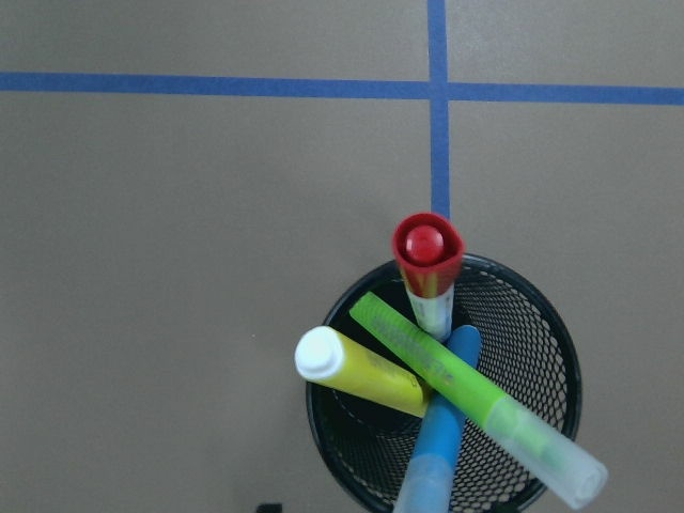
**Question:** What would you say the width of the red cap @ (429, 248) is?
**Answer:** About 1.6 cm, judging by the image.

